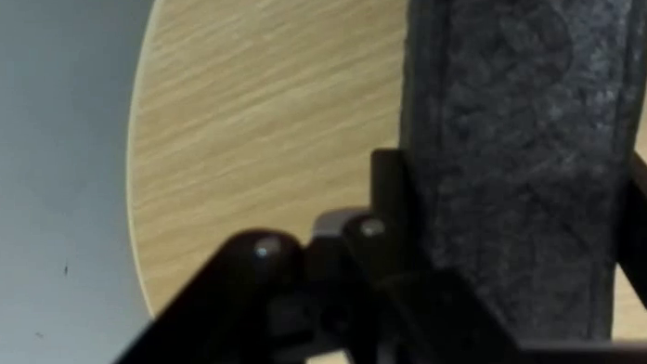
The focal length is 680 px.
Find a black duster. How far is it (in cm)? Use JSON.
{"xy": [533, 57], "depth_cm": 14.0}
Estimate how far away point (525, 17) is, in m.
0.138
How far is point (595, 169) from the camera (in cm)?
14.8
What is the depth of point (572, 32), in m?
0.139
